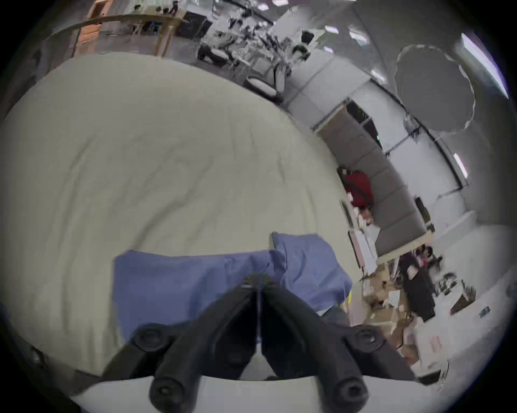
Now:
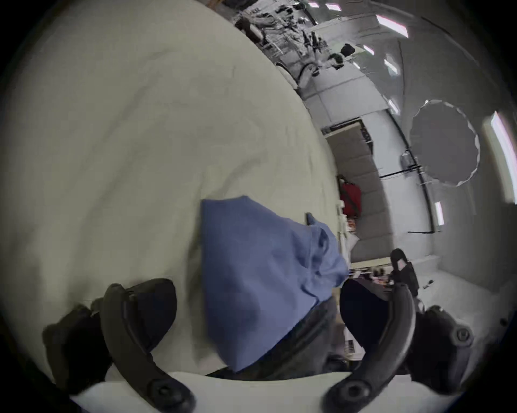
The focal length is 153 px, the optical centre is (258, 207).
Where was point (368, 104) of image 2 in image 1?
[350, 82]
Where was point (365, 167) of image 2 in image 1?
[364, 149]
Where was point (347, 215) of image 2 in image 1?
[359, 207]
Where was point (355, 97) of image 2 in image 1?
[335, 81]
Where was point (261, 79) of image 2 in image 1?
[204, 119]
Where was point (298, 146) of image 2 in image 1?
[264, 165]
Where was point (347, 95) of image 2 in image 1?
[327, 82]
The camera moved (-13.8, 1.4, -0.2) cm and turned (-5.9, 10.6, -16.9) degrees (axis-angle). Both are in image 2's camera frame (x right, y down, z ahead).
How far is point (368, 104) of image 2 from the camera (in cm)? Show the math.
Match in image 1: (350, 82)
Lens distortion: too large to triangulate
Estimated depth: about 195.6 cm
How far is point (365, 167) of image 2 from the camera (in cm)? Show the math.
Match in image 1: (364, 149)
Lens distortion: too large to triangulate
Estimated depth: about 99.0 cm
